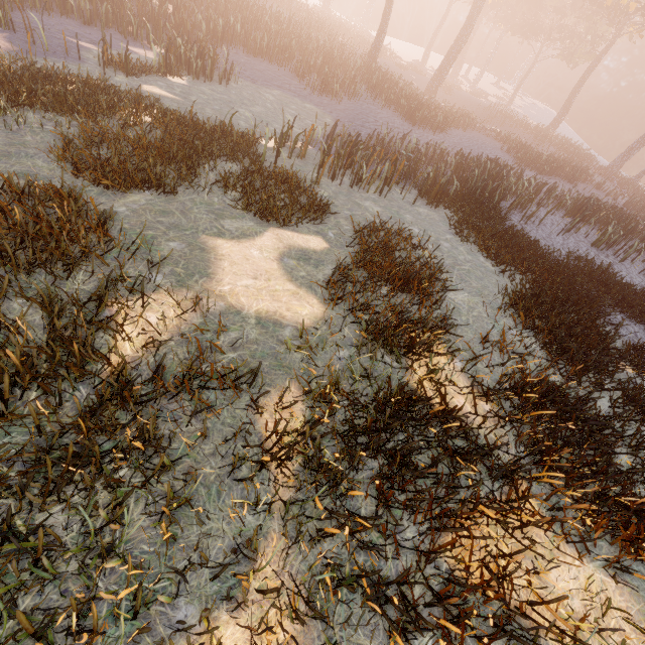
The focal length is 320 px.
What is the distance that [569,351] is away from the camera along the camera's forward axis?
6.57 meters

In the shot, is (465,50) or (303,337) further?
(465,50)

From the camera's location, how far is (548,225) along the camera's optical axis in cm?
1454

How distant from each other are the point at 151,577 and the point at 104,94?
10033 mm

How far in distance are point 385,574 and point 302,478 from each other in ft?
3.63

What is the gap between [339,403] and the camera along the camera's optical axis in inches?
158

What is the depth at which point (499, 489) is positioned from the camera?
403 centimetres

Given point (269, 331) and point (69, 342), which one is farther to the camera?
point (269, 331)

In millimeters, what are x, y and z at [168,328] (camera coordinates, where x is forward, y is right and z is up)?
(4191, -1997, -72)

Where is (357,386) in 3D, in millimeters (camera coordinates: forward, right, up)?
(4309, 465, -855)

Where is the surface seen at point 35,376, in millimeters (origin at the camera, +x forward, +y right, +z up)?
(3262, -2900, -545)

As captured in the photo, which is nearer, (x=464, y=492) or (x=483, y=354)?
(x=464, y=492)

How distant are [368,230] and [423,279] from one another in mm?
1989

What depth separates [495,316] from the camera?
6742mm

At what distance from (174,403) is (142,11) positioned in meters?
20.7

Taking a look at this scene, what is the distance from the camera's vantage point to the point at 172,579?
2.37 metres

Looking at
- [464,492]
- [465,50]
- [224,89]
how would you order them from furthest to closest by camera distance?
[465,50]
[224,89]
[464,492]

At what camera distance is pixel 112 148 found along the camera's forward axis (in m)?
6.56

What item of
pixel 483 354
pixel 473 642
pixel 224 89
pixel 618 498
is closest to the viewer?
pixel 473 642

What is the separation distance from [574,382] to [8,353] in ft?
26.8

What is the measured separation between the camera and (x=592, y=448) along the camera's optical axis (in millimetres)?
4977

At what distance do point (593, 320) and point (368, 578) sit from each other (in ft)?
28.8

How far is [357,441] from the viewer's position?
374cm
